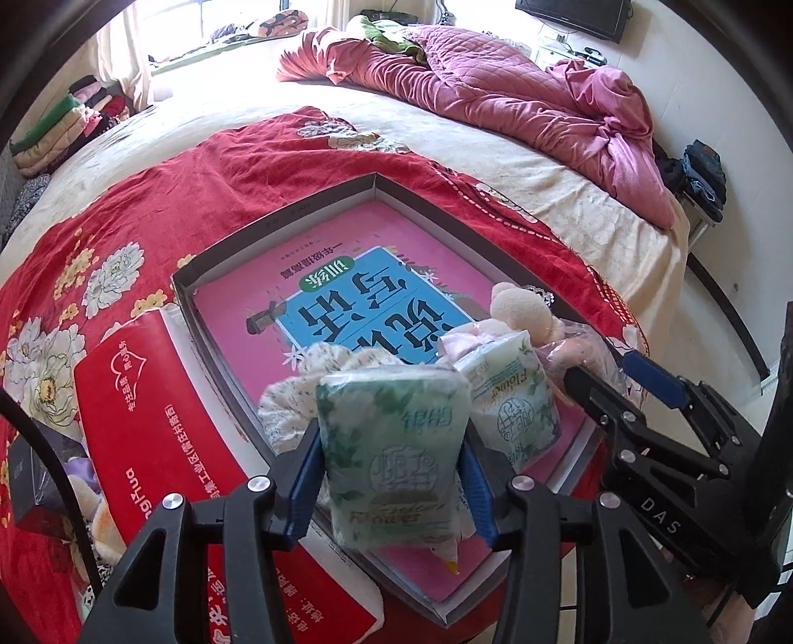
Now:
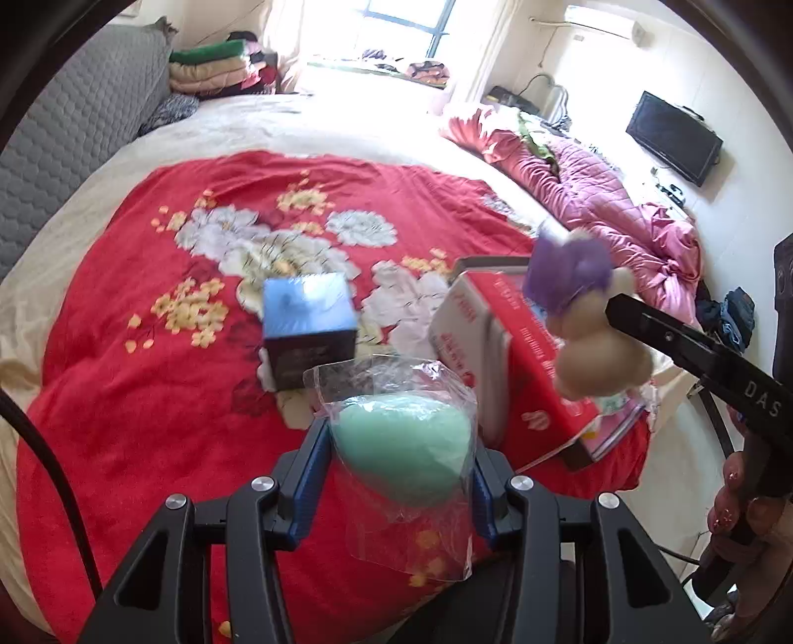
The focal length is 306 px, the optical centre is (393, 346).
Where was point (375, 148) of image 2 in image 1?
[182, 137]
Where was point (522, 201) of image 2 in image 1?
[374, 107]
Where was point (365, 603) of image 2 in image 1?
out of view
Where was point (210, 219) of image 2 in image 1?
[18, 346]
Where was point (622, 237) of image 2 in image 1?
[528, 103]
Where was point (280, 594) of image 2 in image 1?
on the gripper
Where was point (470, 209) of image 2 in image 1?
[260, 157]
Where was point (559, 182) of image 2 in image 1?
[426, 69]
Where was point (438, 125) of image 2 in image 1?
[275, 71]
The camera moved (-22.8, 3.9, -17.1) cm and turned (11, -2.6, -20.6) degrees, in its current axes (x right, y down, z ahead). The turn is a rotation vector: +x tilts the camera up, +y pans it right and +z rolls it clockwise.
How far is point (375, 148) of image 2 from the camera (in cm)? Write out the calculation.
In image 1: (182, 137)
Lens distortion: too large to triangulate
Depth ≈ 72.7 cm
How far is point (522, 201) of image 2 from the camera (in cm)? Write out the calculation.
In image 1: (374, 107)
Lens distortion: too large to triangulate
Depth ≈ 77.5 cm
